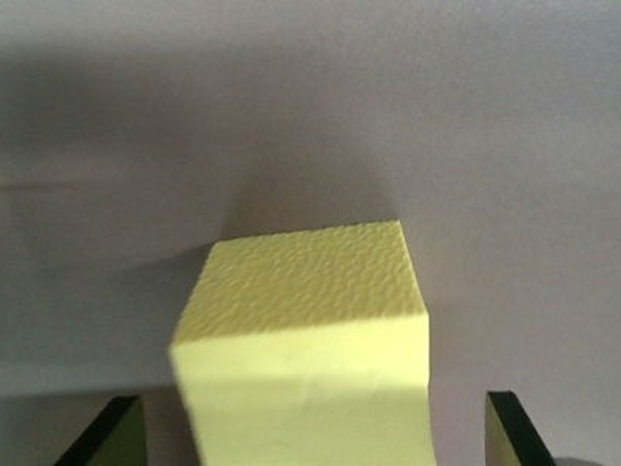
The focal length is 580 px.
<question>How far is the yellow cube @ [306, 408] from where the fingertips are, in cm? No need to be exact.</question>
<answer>Approx. 2 cm.</answer>
